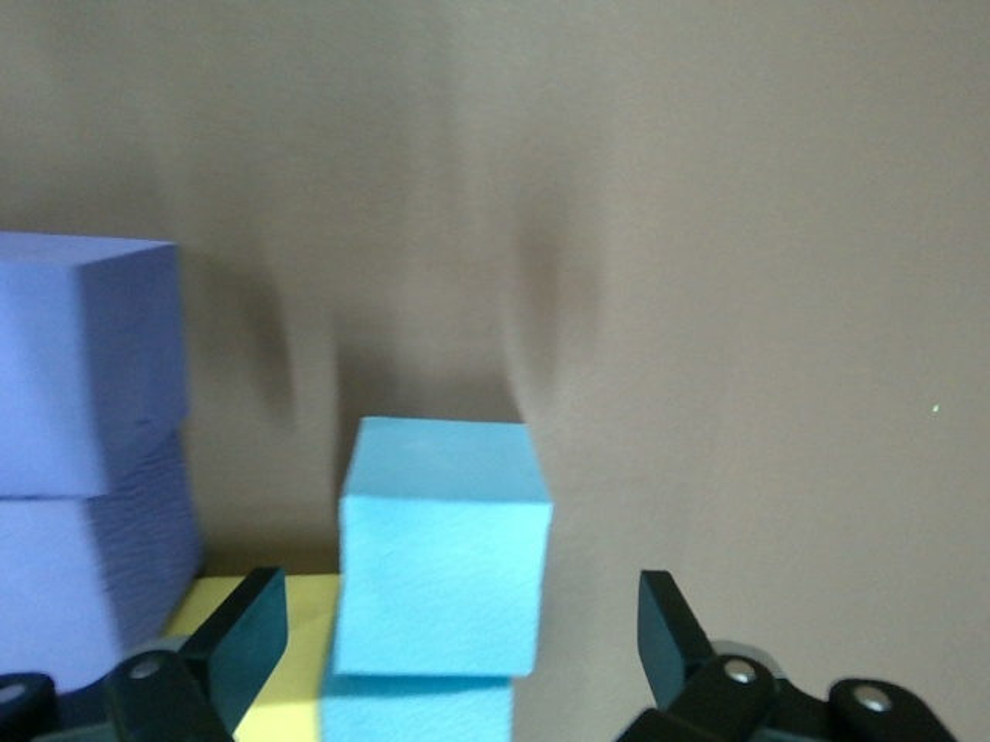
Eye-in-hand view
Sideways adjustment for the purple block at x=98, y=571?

left 97 millimeters

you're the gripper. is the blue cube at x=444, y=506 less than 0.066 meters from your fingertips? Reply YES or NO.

YES

